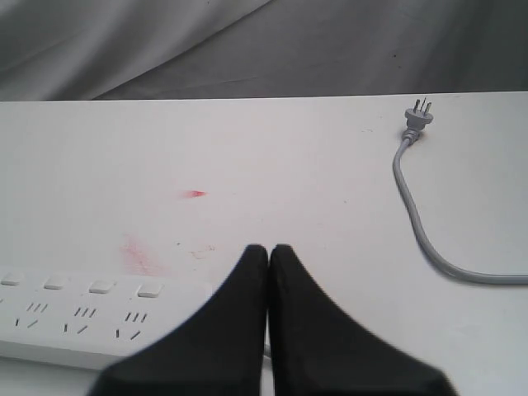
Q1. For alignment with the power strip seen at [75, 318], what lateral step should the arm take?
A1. 0.141 metres to the left.

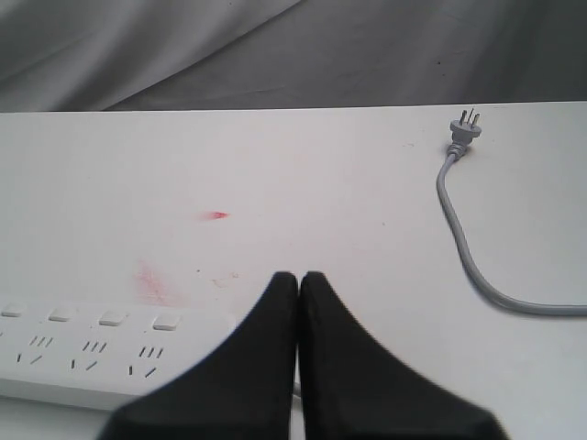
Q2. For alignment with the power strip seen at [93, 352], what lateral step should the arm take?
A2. 0.134 metres to the left.

